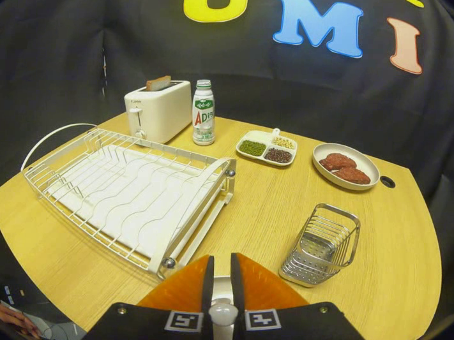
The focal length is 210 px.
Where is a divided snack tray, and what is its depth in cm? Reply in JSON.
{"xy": [260, 136], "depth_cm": 59.3}
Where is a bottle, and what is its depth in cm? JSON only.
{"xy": [204, 95], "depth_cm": 46.6}
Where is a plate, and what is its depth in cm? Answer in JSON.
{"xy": [329, 148], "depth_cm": 55.1}
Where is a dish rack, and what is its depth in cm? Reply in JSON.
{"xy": [138, 191], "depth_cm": 37.5}
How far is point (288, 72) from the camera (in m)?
0.635
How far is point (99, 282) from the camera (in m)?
0.229
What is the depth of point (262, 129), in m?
0.669
